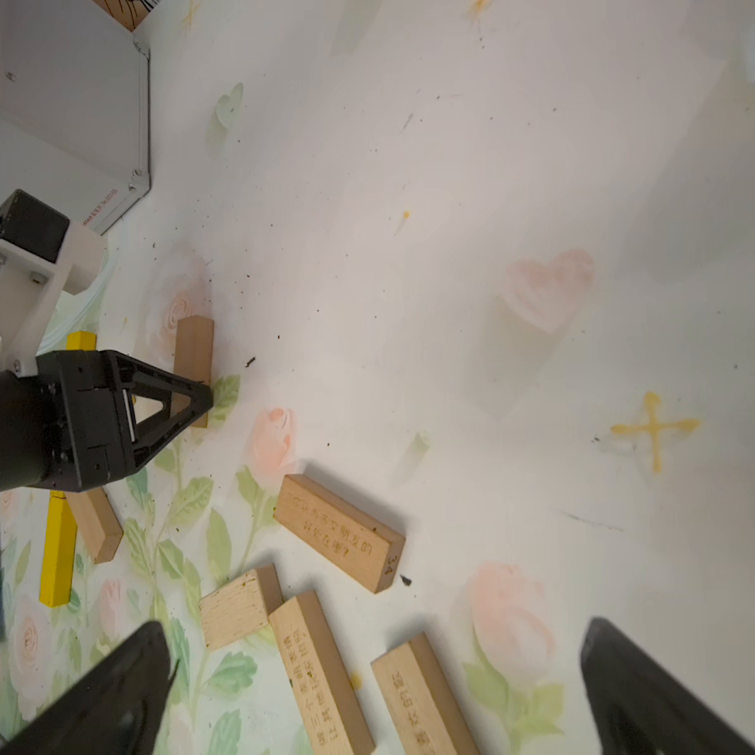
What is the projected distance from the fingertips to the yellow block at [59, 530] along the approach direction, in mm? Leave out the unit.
239
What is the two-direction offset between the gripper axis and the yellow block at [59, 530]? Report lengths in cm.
left 29.9, then down 19.8
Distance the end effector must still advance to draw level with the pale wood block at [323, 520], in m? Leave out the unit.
0.107
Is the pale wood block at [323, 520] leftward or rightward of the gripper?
left
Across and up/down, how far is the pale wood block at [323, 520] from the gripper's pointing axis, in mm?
left 27, then down 66
